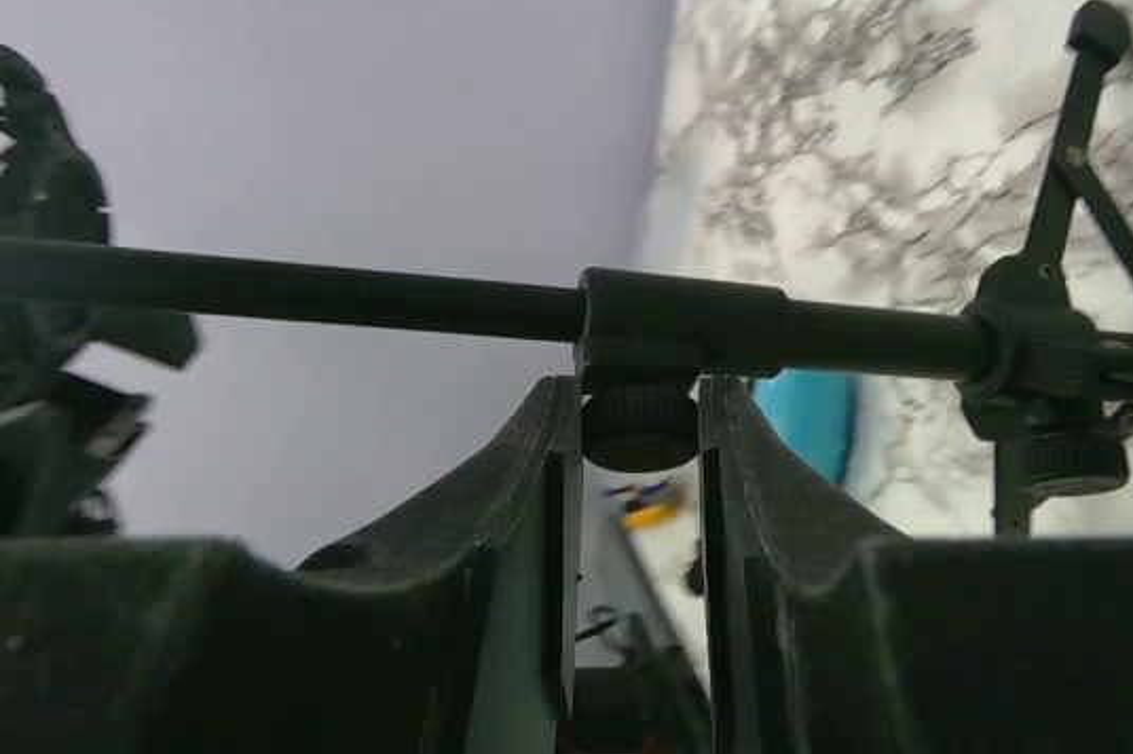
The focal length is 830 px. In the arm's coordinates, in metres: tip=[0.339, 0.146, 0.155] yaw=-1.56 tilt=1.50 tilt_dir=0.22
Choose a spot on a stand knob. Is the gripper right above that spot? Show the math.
Stand knob: at (1064, 465)
Spot straight below the gripper: (658, 396)
Gap right in the image ≈ 0.003 m
Gap up in the image ≈ -0.006 m
Image right, in the arm's axes = (cos(yaw), sin(yaw)) = (cos(-1.56), sin(-1.56)) = (0.011, -1.000)
Image up, in the arm's axes = (-sin(yaw), cos(yaw)) = (1.000, 0.011)
Move = gap right · image right + gap up · image up = 0.003 · (0.011, -1.000) + (-0.006) · (1.000, 0.011) = (-0.006, -0.003) m
New position = tip + move = (0.339, 0.146) + (-0.006, -0.003) = (0.333, 0.143) m
Length of the move = √((-0.006)² + (-0.003)²) = 0.007 m
Lined up (within 0.02 m)? 0.007 < 0.02, so yes
